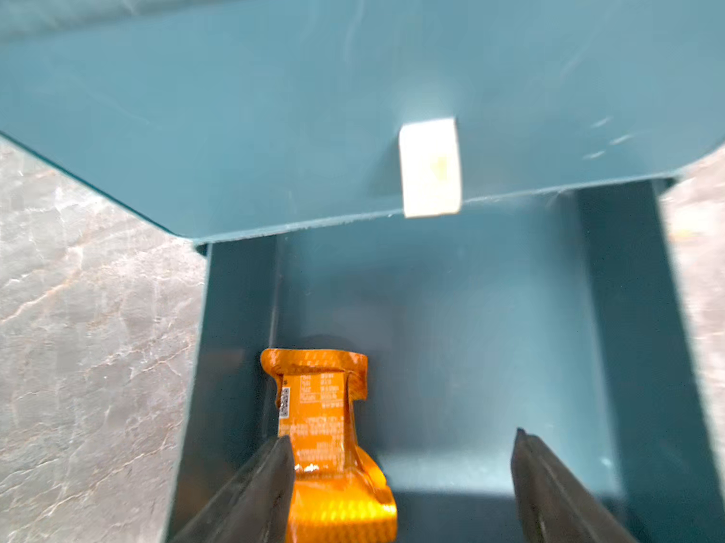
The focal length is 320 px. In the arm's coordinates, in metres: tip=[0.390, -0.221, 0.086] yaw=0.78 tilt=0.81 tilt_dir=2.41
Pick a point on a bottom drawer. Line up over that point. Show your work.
Bottom drawer: at (508, 309)
Where the gripper would land: (405, 434)
Gap right in the image ≈ 0.058 m
Gap up in the image ≈ 0.060 m
Image right, in the arm's axes = (cos(yaw), sin(yaw)) = (cos(0.78), sin(0.78)) = (0.711, 0.703)
Image up, in the arm's axes = (-sin(yaw), cos(yaw)) = (-0.703, 0.711)
Move = gap right * image right + gap up * image up = 0.058 * (0.711, 0.703) + 0.060 * (-0.703, 0.711) = (-0.001, 0.083) m
New position = tip + move = (0.390, -0.221) + (-0.001, 0.083) = (0.389, -0.138) m
Distance to move = sqrt((-0.001)^2 + 0.083^2) = 0.083 m
Lined up to begin with (within 0.02 m)? 0.083 >= 0.02, so no
